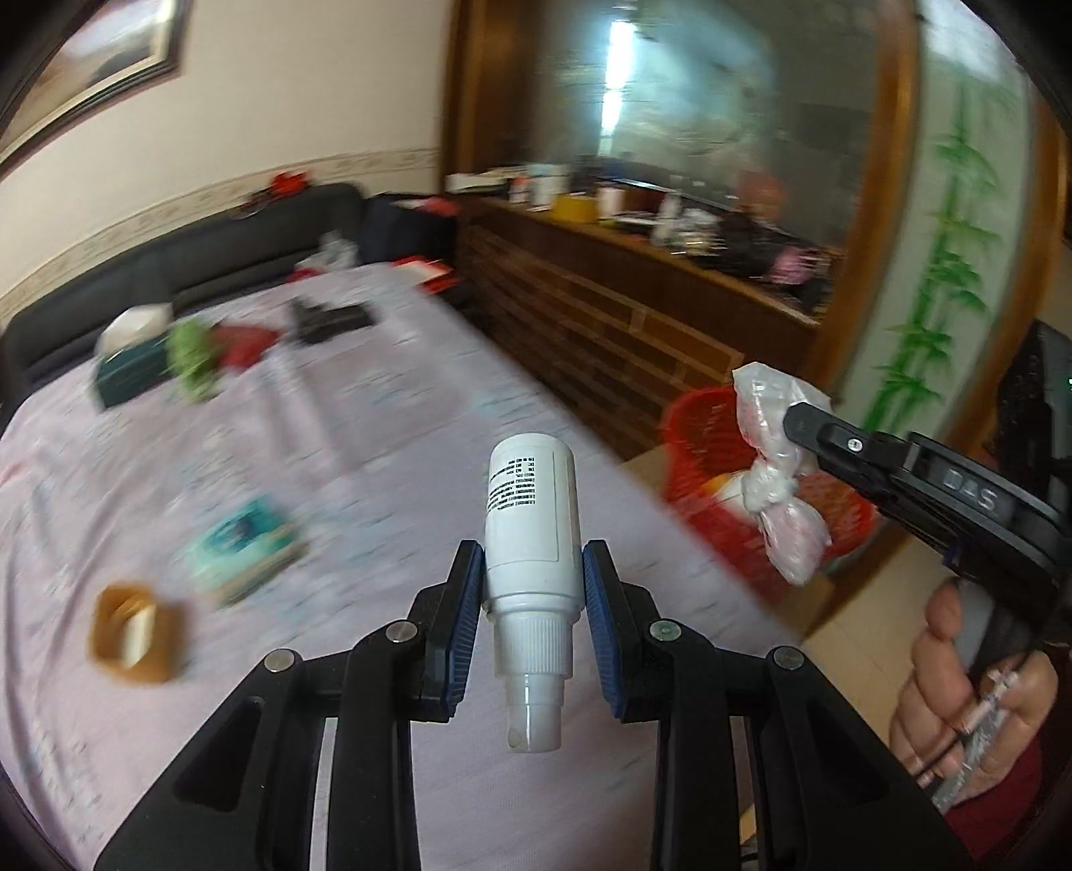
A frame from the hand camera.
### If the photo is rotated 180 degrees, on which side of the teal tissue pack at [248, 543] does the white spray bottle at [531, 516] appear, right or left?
left

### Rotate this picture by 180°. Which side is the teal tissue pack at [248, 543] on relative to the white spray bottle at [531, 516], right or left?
right

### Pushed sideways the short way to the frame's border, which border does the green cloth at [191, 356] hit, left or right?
left

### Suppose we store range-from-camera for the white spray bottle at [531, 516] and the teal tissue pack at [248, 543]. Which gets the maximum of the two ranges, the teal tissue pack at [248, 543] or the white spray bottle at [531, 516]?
the teal tissue pack

